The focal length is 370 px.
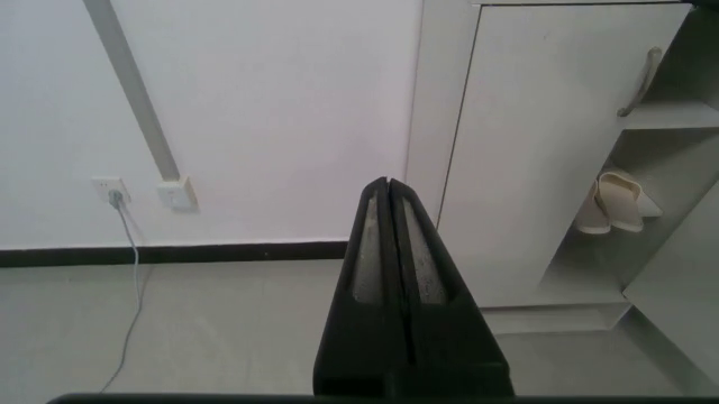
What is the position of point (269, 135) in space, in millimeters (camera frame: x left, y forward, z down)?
(160, 660, -129)

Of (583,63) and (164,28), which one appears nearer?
(583,63)

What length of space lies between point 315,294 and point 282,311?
0.08 metres

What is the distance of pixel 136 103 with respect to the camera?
59.6 cm

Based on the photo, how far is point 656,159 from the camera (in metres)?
0.61

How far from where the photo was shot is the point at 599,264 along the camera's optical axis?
736 millimetres

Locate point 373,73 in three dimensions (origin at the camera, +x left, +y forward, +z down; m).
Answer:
(-0.025, 0.599, -0.218)

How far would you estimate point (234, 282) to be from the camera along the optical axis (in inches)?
32.37

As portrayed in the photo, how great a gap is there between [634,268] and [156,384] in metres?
0.90

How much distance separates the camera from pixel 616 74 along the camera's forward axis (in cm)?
38.1

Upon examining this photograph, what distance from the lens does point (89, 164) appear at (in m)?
0.68

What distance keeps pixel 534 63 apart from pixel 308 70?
352 millimetres

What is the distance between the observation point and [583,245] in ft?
2.52

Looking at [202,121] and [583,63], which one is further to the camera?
[202,121]

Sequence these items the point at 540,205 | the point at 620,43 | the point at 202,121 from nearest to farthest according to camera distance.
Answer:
the point at 620,43
the point at 540,205
the point at 202,121

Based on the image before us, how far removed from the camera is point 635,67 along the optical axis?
378mm

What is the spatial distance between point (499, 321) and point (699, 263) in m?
0.34

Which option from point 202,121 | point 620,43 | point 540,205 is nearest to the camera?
point 620,43

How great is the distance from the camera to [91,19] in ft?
1.69

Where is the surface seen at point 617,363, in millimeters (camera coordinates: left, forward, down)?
(-521, 728, 315)

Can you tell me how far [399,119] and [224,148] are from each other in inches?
12.76

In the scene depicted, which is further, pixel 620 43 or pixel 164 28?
pixel 164 28

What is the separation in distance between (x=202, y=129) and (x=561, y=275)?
733 mm
